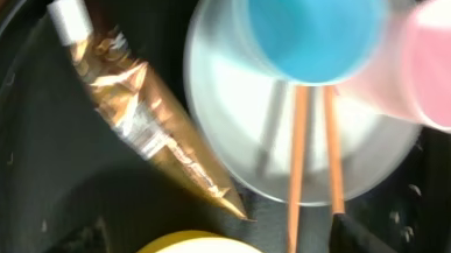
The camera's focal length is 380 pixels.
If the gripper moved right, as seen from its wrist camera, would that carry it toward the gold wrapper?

no

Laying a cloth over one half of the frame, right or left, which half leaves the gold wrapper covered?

left

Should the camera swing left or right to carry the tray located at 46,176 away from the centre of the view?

right

